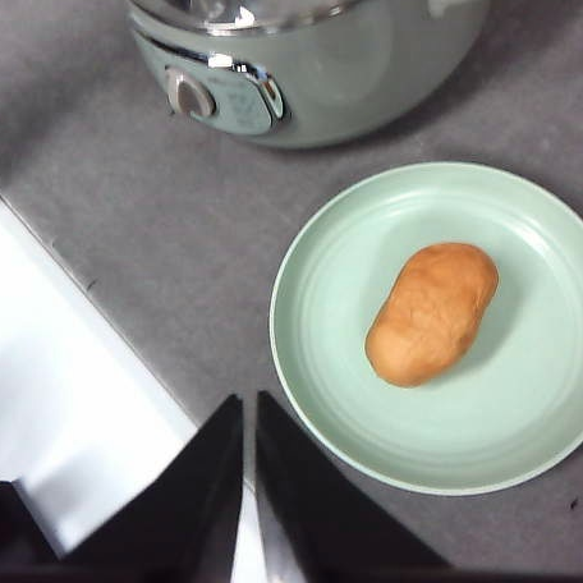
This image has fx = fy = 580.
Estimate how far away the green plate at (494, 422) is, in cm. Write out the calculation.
Actual size ≈ 20.1 cm
Opposite edges: (448, 163), (448, 494)
Size in pixels = 494 − 163 = 331 px
Distance from the camera = focal length × actual size ÷ size in pixels = 580 × 20.1 ÷ 331 = 35.2 cm
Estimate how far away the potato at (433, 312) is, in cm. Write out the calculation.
Actual size ≈ 9.0 cm
Opposite edges: (395, 384), (470, 244)
Size in pixels = √((470 − 395)² + (384 − 244)²) = 159 px
Distance from the camera = focal length × actual size ÷ size in pixels = 580 × 9.0 ÷ 159 = 32.8 cm
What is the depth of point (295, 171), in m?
0.433
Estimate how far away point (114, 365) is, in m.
0.424
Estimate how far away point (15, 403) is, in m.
0.436
